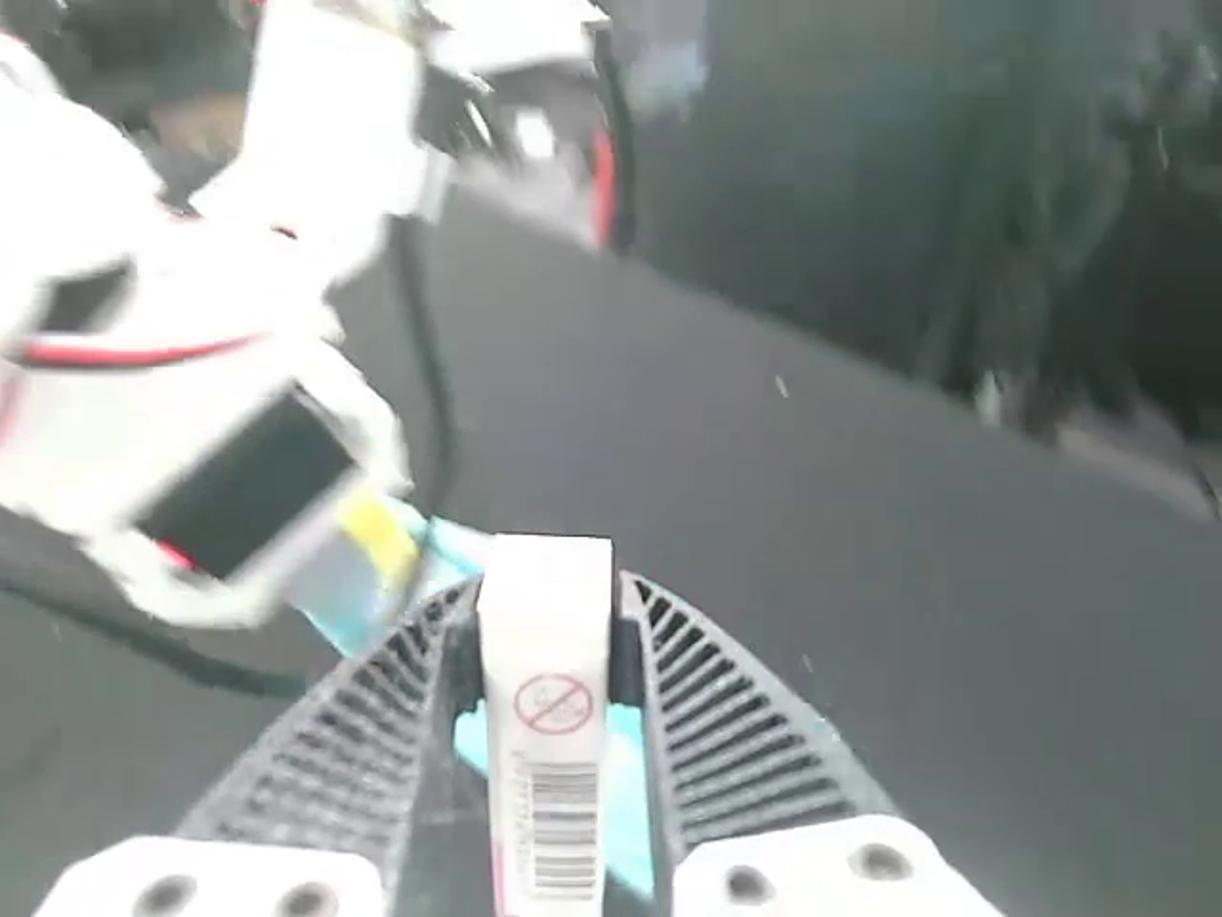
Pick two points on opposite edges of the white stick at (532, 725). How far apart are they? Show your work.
Physical size ≈ 1.7 cm
Edges: (489, 725), (604, 725)
Size in pixels = 604 - 489 = 115 px
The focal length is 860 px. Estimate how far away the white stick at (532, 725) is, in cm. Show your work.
Depth = focal length * physical size / size in pixels = 860 * 1.7 / 115 = 12.7 cm
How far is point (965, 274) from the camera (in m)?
0.72
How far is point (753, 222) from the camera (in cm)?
70.5
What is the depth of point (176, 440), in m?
0.13
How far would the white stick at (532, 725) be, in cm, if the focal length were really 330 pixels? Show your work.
Depth = focal length * physical size / size in pixels = 330 * 1.7 / 115 = 4.9 cm
